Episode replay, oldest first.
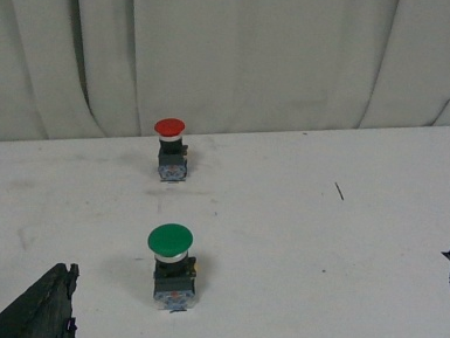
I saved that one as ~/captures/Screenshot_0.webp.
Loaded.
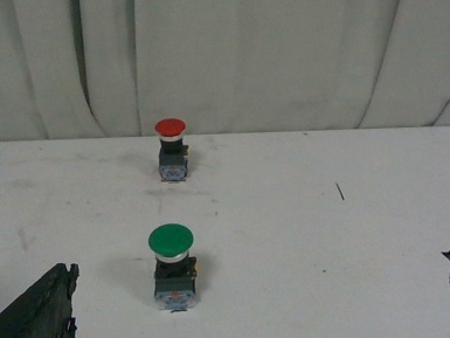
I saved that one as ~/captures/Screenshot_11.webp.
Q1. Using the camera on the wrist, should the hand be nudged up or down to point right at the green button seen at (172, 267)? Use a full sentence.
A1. Per the wrist feed, pointing the jaws at the green button seen at (172, 267) needs a move down.

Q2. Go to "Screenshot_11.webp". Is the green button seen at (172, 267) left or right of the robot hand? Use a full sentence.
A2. To bring the tool in line with the green button seen at (172, 267), nudge it left.

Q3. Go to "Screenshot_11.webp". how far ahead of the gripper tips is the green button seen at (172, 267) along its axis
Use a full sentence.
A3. Along the gripper's pointing direction, the green button seen at (172, 267) lies ahead of the fingertips by 22.1 centimeters.

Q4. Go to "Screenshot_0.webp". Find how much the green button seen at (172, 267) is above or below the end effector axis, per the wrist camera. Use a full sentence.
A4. Relative to where the jaws point in the wrist view, the green button seen at (172, 267) is 20.6 centimeters down.

